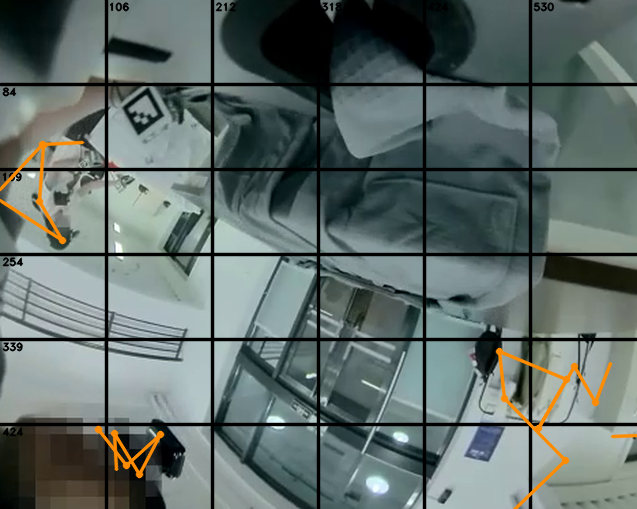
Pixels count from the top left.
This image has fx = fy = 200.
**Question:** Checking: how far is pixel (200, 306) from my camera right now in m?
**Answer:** 4.14 m

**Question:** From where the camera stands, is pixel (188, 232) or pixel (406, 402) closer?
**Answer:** Pixel (406, 402)

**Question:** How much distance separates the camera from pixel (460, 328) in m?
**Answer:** 2.17 m

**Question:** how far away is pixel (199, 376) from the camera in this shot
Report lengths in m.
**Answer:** 3.59 m

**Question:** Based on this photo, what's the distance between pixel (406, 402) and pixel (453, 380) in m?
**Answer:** 0.65 m

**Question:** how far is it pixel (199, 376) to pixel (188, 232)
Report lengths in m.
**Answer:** 4.04 m

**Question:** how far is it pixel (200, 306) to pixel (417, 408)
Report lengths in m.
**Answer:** 4.18 m

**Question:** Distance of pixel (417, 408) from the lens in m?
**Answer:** 2.12 m

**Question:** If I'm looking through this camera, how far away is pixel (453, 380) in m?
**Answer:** 2.02 m

